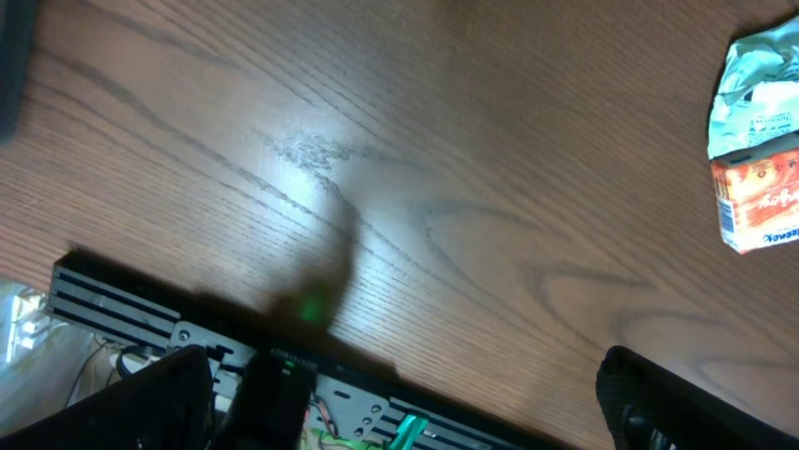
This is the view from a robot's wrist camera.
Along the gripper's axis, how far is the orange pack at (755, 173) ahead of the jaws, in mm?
190mm

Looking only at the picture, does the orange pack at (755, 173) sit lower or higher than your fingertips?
higher

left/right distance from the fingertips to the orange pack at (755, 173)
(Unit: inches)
right 9.5in

